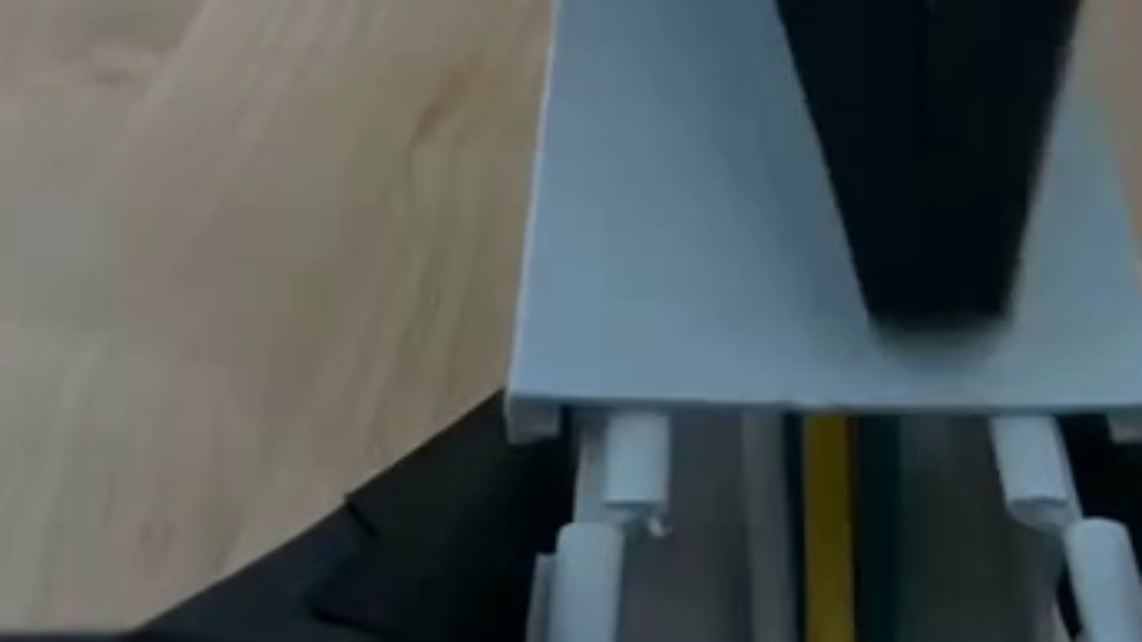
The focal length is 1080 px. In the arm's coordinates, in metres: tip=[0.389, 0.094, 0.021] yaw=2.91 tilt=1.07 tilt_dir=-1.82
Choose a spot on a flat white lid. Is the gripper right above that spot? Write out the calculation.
Flat white lid: at (710, 120)
Where the gripper would land: (814, 415)
Error right in the picture: about -0.011 m
Error up in the picture: about 0.012 m
Picture right, in the arm's axes = (cos(yaw), sin(yaw)) = (cos(2.91), sin(2.91)) = (-0.973, 0.230)
Picture up, in the arm's axes = (-sin(yaw), cos(yaw)) = (-0.230, -0.973)
Move = error right * picture right + error up * picture up = -0.011 * (-0.973, 0.230) + 0.012 * (-0.230, -0.973) = (0.008, -0.014) m
Target = tip + move = (0.389, 0.094) + (0.008, -0.014) = (0.397, 0.080) m
Length of the move = sqrt(0.008^2 + (-0.014)^2) = 0.016 m
Lined up (within 0.02 m)? 0.016 < 0.02, so yes
